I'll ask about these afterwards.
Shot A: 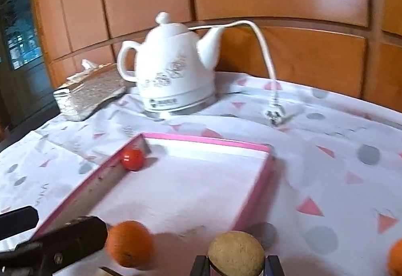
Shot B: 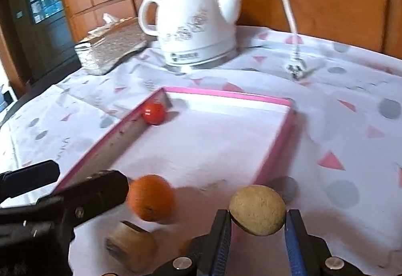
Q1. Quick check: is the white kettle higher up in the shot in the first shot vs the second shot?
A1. no

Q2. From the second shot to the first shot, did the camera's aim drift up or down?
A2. up

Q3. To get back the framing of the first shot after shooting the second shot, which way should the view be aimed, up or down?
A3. up

